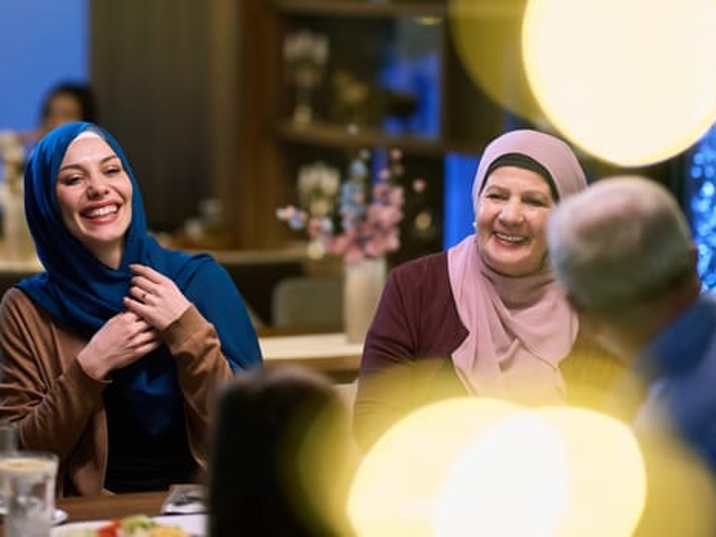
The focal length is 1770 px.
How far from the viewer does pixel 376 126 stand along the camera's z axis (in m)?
7.10

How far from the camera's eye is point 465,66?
6354 millimetres

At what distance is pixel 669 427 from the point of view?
2218 mm

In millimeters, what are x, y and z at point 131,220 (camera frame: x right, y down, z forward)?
(-442, -94, 3440)

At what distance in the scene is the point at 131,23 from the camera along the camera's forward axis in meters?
8.49

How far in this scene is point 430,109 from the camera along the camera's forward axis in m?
6.70

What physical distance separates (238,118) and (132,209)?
4.39 metres

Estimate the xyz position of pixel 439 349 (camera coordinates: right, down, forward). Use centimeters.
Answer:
(16, 16, 347)

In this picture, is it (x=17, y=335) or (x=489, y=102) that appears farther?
(x=489, y=102)

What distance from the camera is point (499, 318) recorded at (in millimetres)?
3484

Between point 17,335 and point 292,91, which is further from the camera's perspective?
point 292,91

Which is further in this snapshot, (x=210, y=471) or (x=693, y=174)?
(x=693, y=174)

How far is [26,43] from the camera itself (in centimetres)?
849

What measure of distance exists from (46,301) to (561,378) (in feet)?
3.28

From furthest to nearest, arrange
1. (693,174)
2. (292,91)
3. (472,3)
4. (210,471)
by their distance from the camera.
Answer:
(292,91) → (472,3) → (693,174) → (210,471)

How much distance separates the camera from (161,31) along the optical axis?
8406mm

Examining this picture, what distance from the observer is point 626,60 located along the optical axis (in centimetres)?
495

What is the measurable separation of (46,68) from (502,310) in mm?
5480

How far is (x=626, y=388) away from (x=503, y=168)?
1.17 m

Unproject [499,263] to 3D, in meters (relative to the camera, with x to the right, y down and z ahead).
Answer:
(0.27, -0.01, 3.44)

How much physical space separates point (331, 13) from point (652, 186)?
5038 millimetres

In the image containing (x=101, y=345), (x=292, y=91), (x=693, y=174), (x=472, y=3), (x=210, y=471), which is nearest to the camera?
(x=210, y=471)

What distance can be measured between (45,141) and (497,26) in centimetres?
287
